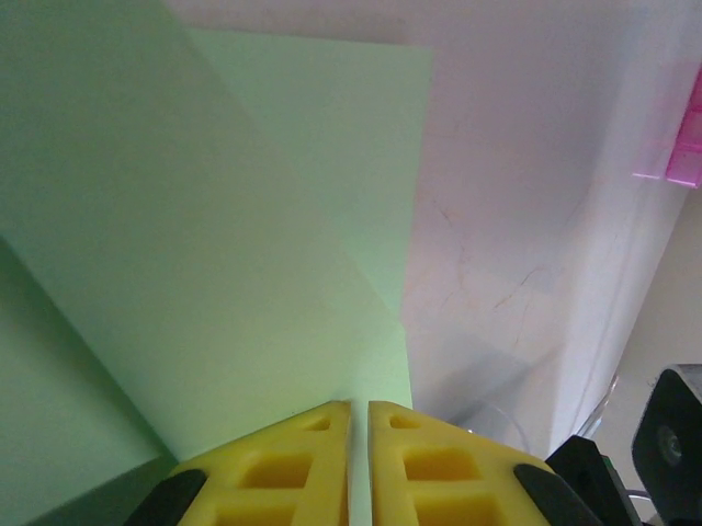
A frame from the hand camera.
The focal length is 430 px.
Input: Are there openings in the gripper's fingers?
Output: Yes, both fingers have openings in them.
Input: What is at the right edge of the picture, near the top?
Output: It's part of a bright pink, see-through object that looks like plastic.
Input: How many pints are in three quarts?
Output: There are six pints in three quarts.
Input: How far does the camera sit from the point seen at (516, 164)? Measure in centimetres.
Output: 13.1 cm
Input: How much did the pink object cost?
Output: The photo can't show what the pink object cost.
